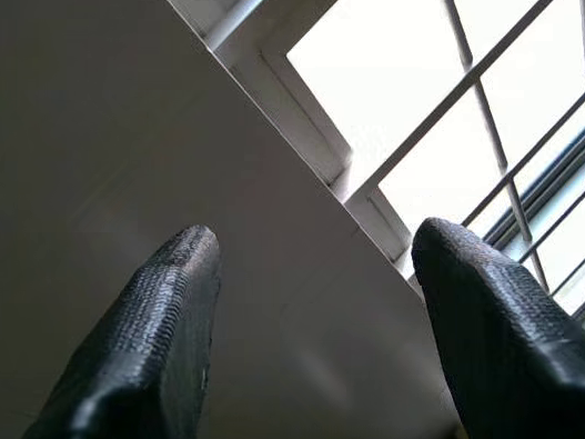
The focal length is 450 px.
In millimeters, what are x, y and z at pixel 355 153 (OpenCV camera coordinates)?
(67, -70, 479)

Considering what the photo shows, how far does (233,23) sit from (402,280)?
0.322m

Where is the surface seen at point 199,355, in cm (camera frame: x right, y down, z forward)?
(-1.6, 2.3, 7.8)

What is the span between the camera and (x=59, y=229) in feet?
0.884

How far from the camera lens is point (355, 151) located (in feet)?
1.575

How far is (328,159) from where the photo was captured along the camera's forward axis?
0.470 meters

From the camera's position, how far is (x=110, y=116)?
25.1 cm

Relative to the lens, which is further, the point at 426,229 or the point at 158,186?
the point at 158,186

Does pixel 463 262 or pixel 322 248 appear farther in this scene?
pixel 322 248

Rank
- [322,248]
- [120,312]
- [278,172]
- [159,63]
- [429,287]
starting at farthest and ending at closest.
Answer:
[322,248] → [278,172] → [159,63] → [429,287] → [120,312]

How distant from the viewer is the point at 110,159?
0.867ft

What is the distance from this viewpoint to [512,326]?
0.063 metres

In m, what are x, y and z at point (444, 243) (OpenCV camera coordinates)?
(0.029, 0.005, 0.087)

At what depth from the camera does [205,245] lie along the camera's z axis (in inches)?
3.60

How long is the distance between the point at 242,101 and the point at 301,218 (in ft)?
0.392

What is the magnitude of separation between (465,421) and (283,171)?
0.271m

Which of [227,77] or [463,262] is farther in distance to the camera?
[227,77]

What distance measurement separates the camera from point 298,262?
0.398 meters

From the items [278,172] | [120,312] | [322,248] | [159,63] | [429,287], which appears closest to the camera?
[120,312]

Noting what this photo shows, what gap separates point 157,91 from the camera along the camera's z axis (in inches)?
10.16

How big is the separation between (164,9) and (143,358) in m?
0.228

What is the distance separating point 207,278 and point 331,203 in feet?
0.987

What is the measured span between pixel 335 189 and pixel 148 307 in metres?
0.412
